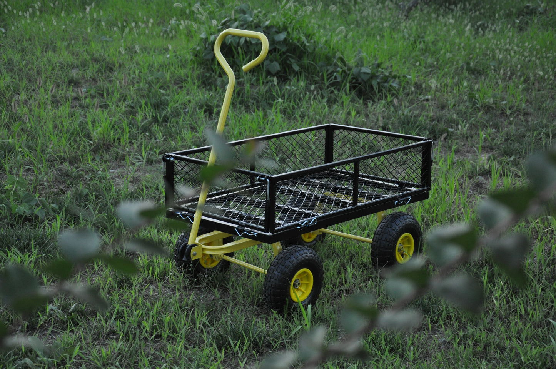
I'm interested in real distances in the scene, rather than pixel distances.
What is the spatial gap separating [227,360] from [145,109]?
18.6 ft

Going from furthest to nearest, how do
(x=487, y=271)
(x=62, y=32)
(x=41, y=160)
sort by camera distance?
(x=62, y=32)
(x=41, y=160)
(x=487, y=271)

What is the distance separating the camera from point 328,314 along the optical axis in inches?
221

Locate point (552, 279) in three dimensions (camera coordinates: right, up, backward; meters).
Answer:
(1.58, -0.55, -6.35)

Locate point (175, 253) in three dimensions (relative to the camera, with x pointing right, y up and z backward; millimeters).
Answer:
(-564, -380, -6059)

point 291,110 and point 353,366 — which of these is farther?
point 291,110

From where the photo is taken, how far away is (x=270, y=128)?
33.0 feet

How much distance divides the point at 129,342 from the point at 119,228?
2232mm

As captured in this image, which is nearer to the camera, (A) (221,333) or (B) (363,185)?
(A) (221,333)

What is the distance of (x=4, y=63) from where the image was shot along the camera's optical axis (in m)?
11.5

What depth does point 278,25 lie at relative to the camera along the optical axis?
12.0 metres

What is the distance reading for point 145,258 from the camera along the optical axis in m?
6.69

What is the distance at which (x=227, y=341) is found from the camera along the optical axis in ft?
17.2

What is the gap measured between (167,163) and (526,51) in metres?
9.36

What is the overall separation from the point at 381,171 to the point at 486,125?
5.13m

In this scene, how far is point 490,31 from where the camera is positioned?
642 inches

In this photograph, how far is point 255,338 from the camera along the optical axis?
5254 mm

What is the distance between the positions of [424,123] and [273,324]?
19.1 feet

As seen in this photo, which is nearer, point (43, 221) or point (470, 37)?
point (43, 221)

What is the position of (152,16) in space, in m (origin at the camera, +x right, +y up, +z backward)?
(-1.77, 2.38, -15.54)

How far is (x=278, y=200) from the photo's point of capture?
6.84m

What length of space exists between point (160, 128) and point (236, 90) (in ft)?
5.53

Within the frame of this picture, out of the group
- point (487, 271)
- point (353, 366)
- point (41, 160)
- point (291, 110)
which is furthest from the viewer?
point (291, 110)
